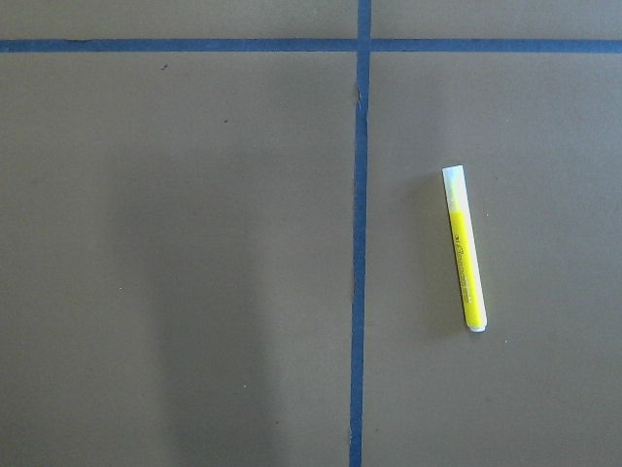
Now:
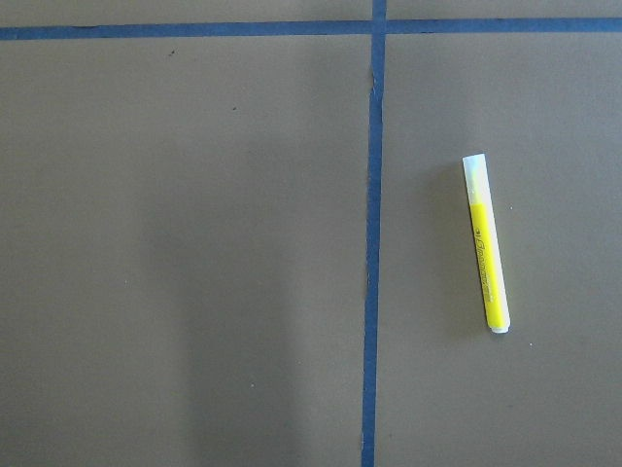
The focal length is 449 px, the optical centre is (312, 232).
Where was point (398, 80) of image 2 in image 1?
[382, 95]
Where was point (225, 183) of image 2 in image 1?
[218, 192]
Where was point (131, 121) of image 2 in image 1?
[125, 132]
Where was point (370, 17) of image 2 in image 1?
[356, 36]
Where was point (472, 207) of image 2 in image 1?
[452, 215]
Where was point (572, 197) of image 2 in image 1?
[543, 204]
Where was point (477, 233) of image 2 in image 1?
[456, 239]
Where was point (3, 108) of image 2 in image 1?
out of view
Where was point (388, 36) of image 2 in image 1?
[372, 54]
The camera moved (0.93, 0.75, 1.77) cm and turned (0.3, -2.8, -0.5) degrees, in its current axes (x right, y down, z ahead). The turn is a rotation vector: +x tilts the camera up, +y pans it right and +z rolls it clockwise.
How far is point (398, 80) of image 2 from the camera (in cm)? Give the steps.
Match in image 1: (382, 95)
Lens distortion: small
Corrected for the turn = (382, 95) rotated by (-0.3, 2.8, 0.5) degrees = (406, 97)
Shift in y = 97 - 80 = 17 px
Pixels from centre = 97 - 232 = -135 px
Depth = (focal length × move down - pixels from centre × move ahead) / shift = (449 × 0.75 - (-135) × 1.77) / 17 = (336.75 - (-238.95)) / 17 = 575.7 / 17 = 33.9 cm
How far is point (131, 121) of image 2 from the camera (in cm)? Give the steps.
Match in image 1: (125, 132)
Lens distortion: small
Corrected for the turn = (125, 132) rotated by (-0.3, 2.8, 0.5) degrees = (151, 135)
Shift in x = 151 - 131 = 20 px
Pixels from centre = 151 - 312 = -161 px
Depth = (focal length × move right - pixels from centre × move ahead) / shift = (449 × 0.93 - (-161) × 1.77) / 20 = (417.57 - (-284.97)) / 20 = 702.54 / 20 = 35.1 cm
